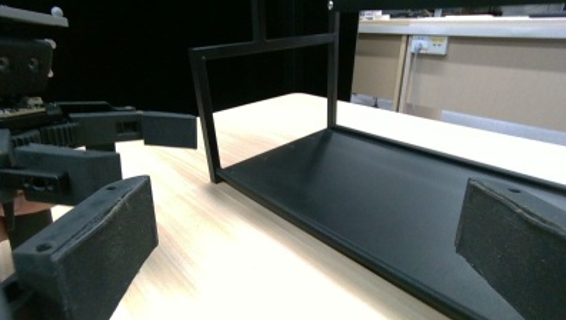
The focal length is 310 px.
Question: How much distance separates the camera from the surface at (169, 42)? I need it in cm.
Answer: It's about 113.2 cm away.

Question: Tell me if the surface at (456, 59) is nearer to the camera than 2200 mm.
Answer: yes

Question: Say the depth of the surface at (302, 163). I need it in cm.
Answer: Approximately 36.3 cm.

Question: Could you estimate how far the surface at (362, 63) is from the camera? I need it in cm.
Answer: Close to 183.7 cm.

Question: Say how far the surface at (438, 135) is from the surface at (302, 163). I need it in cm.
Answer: The distance is about 23.7 cm.

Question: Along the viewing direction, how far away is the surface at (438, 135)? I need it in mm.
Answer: 468 mm from the camera.

